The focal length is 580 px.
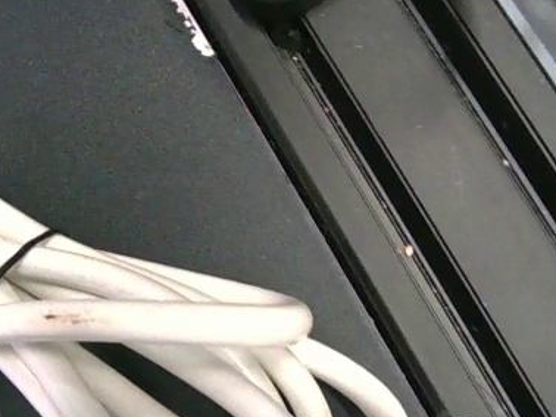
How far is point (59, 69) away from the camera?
144 millimetres

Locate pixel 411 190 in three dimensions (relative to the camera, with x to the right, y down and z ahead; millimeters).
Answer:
(30, -4, 137)

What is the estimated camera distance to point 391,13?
0.143 metres

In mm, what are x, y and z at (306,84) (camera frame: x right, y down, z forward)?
(6, -29, 142)

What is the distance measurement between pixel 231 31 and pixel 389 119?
0.044m

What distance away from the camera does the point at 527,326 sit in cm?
13.1

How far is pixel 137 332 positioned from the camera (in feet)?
0.306

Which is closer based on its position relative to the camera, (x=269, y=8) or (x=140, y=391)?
(x=140, y=391)

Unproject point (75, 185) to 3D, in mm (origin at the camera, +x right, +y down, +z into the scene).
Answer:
(-50, -6, 139)

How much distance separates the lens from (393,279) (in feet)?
0.438

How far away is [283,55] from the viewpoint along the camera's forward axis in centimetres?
14.3

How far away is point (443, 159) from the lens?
137mm

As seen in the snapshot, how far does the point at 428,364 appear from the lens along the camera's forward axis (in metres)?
0.130

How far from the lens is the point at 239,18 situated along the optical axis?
14.4cm

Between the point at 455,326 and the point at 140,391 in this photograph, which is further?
the point at 455,326

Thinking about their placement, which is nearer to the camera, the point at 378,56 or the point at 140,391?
the point at 140,391

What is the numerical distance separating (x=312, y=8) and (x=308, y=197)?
45mm

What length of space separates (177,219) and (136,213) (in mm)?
10

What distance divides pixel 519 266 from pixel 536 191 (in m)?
0.017

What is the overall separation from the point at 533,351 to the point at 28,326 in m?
0.105

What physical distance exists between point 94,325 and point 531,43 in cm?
11.4
